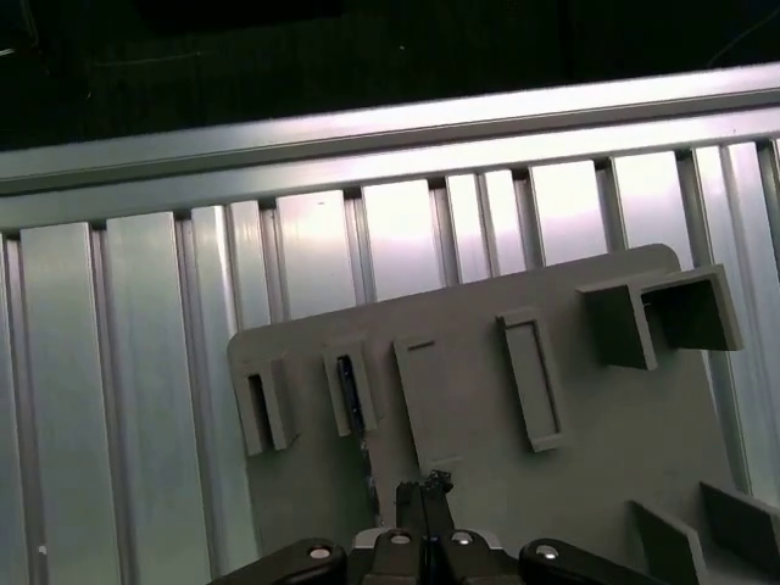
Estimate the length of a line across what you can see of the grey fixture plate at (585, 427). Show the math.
Physical span ~ 20.7 cm
Opposite edges: (251, 485), (708, 394)
Apparent span = sqrt((708 - 251)**2 + (485 - 394)**2) = 466 px
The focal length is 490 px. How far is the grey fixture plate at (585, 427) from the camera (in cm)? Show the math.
Depth = focal length * physical span / apparent span = 490 * 20.7 / 466 = 21.8 cm
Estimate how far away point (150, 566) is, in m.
0.212
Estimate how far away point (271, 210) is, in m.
0.224
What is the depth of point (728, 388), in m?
0.221
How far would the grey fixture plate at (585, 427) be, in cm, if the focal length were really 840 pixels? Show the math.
Depth = focal length * physical span / apparent span = 840 * 20.7 / 466 = 37.3 cm
